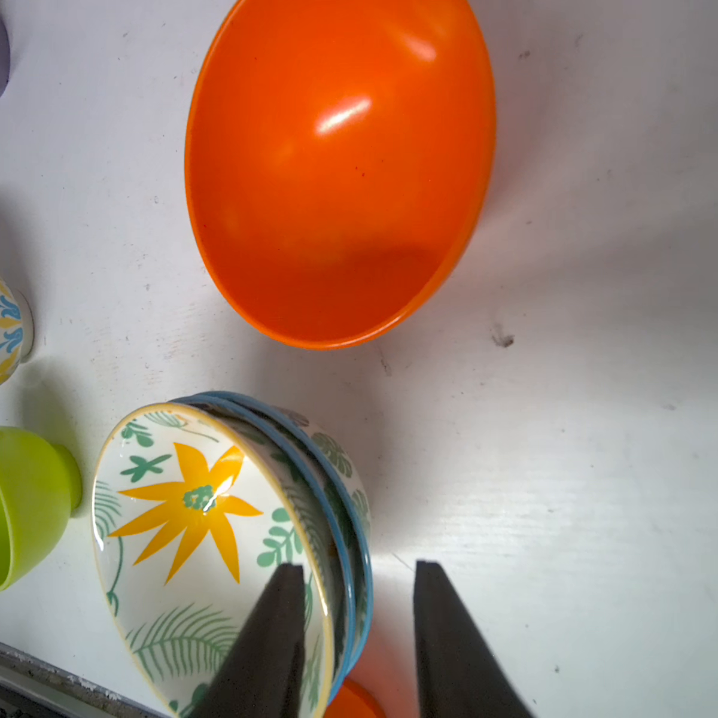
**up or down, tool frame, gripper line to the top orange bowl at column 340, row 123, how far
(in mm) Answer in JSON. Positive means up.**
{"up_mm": 93}

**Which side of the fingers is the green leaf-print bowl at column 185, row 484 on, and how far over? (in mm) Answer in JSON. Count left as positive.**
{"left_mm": 80}

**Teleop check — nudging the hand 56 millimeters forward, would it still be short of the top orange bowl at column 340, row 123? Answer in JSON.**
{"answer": true}

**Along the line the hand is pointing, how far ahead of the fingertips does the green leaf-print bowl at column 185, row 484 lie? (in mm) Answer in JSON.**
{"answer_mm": 78}

